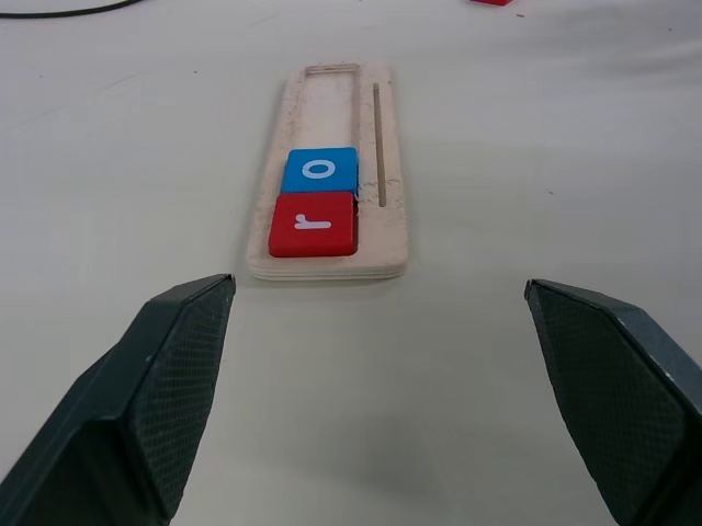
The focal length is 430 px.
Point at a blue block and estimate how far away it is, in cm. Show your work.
Location: (320, 169)
Opposite edges: (286, 169), (357, 170)
Apparent span = √((357 − 286)² + (170 − 169)²) = 71 px
Actual span ≈ 3.3 cm
Distance = focal length × actual span / apparent span = 430 × 3.3 / 71 = 20.0 cm
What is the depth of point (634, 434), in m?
0.065
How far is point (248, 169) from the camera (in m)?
0.222
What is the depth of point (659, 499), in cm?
6.1
